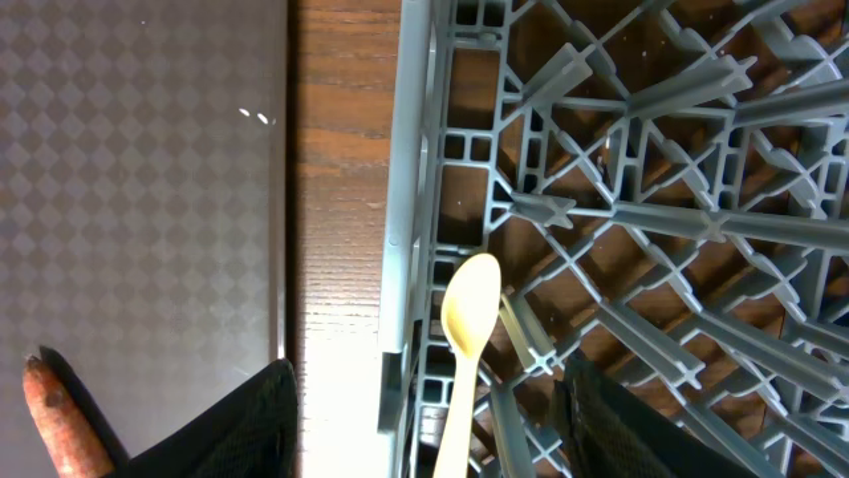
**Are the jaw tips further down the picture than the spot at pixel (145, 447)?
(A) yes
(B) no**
B

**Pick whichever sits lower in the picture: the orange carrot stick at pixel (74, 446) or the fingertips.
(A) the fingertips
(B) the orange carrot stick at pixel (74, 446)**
B

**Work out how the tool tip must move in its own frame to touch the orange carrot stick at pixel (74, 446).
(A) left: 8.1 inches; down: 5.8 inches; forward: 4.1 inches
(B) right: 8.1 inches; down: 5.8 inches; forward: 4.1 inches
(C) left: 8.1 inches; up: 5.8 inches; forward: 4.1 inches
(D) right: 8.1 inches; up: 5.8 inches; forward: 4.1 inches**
A

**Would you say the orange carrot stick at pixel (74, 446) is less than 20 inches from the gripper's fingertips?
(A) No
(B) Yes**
B

